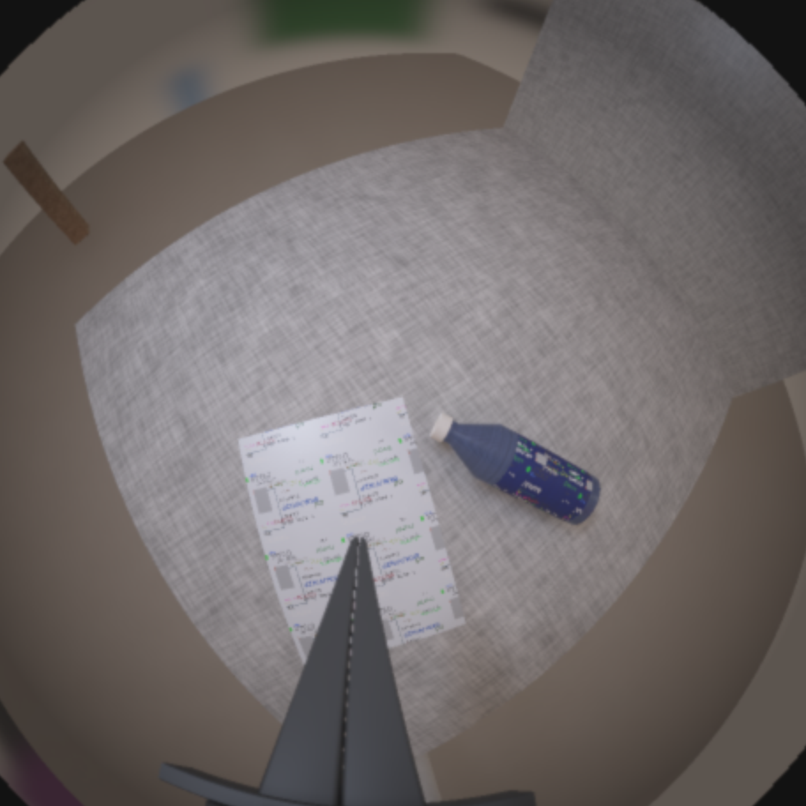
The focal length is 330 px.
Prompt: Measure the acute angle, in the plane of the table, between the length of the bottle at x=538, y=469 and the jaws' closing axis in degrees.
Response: ~25°

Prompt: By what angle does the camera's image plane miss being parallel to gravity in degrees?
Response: ~73°

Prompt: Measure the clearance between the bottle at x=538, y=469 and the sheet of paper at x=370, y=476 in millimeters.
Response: ~27 mm

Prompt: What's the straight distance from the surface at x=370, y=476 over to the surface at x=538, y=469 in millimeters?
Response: ~190 mm

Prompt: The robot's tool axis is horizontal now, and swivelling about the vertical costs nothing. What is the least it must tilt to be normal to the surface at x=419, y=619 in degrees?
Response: ~90°

